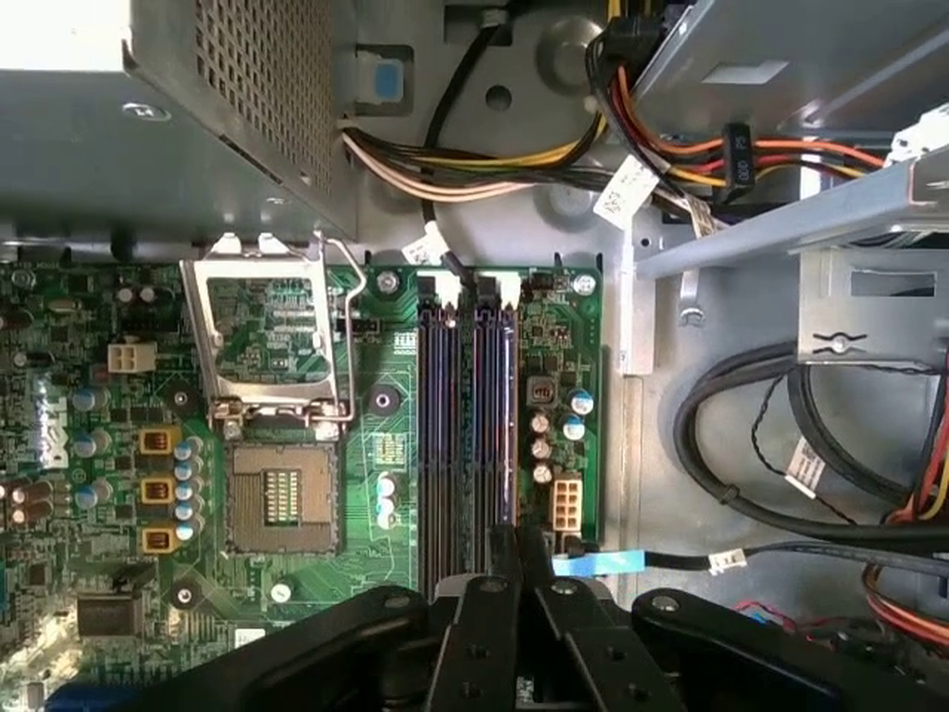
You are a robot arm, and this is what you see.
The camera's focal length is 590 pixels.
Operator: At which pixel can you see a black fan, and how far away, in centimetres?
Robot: I'd need a view that shows the black fan, and this one doesn't.
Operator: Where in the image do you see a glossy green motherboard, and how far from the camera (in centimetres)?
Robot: <386, 402>, 22 centimeters
